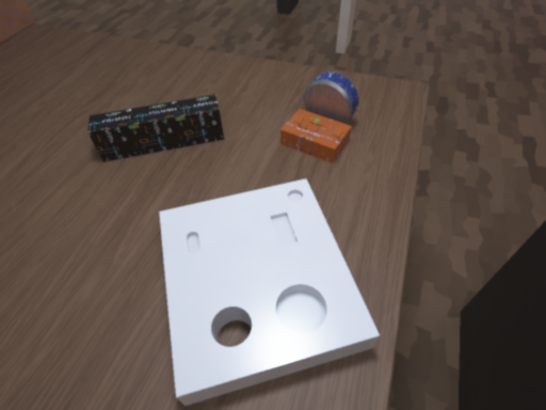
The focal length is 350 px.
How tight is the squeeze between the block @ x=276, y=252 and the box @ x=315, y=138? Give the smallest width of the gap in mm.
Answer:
79 mm
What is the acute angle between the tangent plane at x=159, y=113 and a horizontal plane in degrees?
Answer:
1°
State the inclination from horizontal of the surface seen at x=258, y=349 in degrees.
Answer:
0°
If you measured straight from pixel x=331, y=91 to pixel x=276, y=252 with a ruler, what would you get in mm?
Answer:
277 mm
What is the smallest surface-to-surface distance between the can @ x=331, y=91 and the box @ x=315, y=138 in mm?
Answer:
9 mm
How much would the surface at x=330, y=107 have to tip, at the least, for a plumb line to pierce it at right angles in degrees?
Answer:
90°
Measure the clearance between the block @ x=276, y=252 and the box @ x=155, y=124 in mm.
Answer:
155 mm
